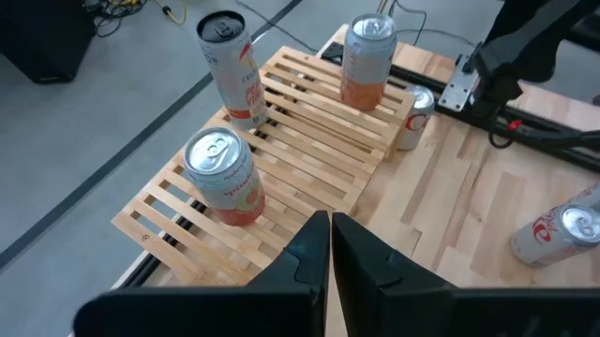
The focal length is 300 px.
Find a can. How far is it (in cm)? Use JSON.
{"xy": [226, 42], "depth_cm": 31.9}
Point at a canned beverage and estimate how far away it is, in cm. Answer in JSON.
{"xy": [217, 154], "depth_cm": 28.1}
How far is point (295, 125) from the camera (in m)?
0.449
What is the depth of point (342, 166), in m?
0.410
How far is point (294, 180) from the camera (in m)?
0.398
